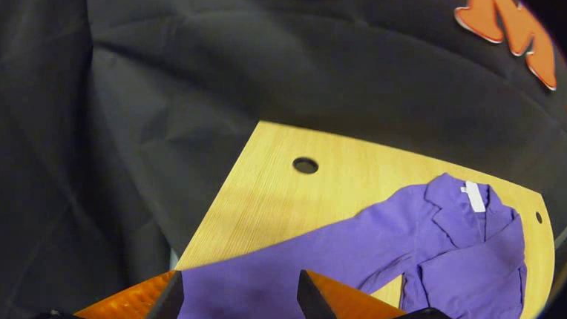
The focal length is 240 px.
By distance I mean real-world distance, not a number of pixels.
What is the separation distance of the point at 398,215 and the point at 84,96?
2.540ft

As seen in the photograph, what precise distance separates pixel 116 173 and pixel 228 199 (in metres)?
0.419

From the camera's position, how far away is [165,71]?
1.642 ft

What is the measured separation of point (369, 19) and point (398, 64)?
0.377 ft

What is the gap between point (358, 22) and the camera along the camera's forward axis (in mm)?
355

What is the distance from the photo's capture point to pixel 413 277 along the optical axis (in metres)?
0.295

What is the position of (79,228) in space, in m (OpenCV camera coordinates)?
(-0.524, 0.198, 0.421)

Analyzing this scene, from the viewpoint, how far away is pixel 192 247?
30.7 centimetres

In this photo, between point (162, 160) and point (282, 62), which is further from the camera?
point (162, 160)

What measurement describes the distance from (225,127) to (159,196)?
31.6 centimetres

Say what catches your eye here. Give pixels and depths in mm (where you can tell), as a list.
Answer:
- purple garment (465, 260)
- wooden table (273, 200): 403 mm

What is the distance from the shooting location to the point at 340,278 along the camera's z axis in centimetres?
29.8

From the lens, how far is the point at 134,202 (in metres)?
0.627

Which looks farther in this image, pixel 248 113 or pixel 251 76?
pixel 248 113

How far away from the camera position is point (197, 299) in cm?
23.7

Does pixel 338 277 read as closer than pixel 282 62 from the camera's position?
Yes

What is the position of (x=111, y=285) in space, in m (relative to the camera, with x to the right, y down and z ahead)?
(-0.534, 0.461, 0.509)

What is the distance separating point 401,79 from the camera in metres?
0.429
